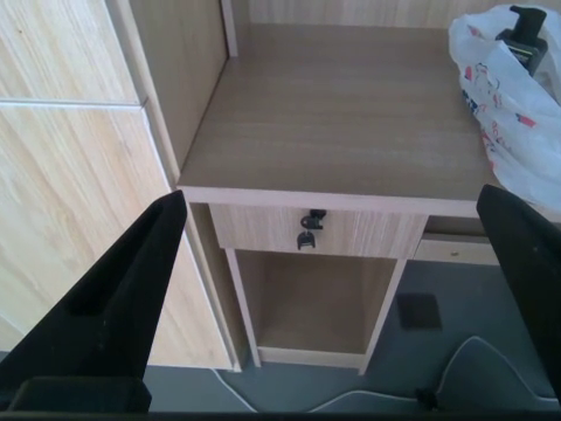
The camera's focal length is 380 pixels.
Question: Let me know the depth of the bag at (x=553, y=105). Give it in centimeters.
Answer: 40.2

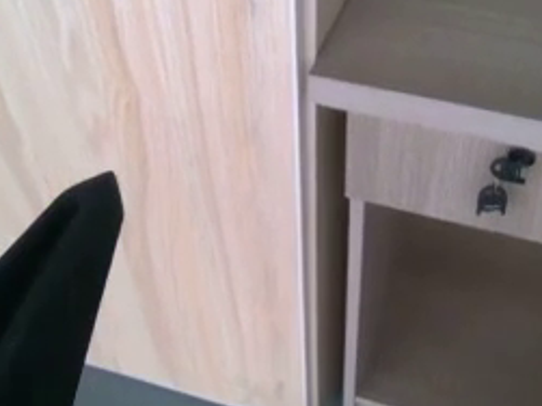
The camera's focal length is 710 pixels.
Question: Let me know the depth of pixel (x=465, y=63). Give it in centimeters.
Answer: 56.5

